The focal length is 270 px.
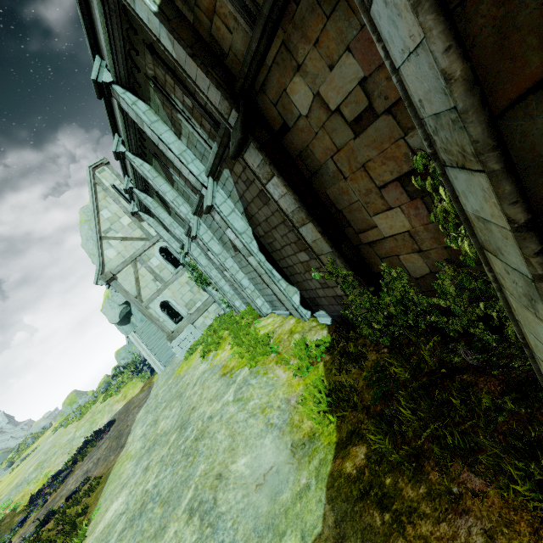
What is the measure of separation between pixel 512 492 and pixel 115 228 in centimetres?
2049

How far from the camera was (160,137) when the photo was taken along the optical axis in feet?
26.5

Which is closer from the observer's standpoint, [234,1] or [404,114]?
[404,114]

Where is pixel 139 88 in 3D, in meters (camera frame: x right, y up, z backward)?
(-3.75, 5.19, -7.71)

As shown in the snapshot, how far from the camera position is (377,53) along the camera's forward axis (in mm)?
3248

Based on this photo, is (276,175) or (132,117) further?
(132,117)

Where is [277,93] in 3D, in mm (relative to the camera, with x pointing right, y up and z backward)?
(95, 3077, -4699)

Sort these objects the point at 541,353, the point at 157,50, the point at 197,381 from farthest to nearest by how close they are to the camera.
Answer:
the point at 197,381 > the point at 157,50 > the point at 541,353

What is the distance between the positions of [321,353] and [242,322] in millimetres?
6992

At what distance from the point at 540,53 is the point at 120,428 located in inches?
854

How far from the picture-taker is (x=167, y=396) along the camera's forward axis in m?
14.6

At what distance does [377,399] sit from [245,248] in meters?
5.61

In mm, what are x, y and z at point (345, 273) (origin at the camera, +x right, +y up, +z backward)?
(1483, -42, -5422)

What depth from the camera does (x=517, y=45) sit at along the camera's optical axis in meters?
1.26

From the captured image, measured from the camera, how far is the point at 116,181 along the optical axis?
1838 centimetres

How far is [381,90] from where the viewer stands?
3.48m

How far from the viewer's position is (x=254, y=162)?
18.0 ft

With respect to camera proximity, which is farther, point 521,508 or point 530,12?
point 521,508

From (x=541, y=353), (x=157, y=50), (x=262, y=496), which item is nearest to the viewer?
(x=541, y=353)

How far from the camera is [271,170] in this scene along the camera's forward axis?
17.2 feet

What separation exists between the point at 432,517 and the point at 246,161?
243 inches

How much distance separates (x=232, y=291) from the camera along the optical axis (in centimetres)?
1580

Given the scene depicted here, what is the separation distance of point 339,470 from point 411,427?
4.64ft
